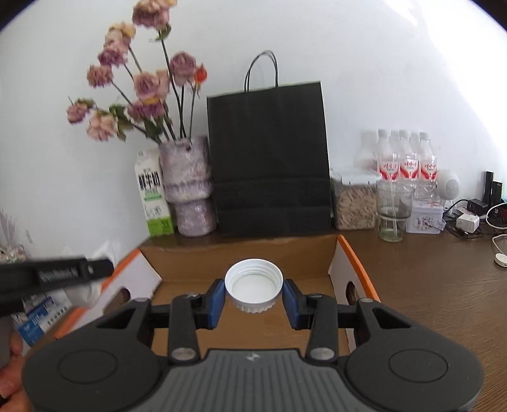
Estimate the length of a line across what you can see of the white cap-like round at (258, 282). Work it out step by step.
Physical span ≈ 3.6 cm
Edges: (231, 298), (280, 270)
Apparent span = sqrt((280 - 231)^2 + (298 - 270)^2) = 56 px
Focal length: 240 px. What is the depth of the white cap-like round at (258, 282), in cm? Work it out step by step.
Distance = focal length * physical span / apparent span = 240 * 3.6 / 56 = 15.4 cm
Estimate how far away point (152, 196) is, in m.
0.580
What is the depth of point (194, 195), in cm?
53.6
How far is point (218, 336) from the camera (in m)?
0.272
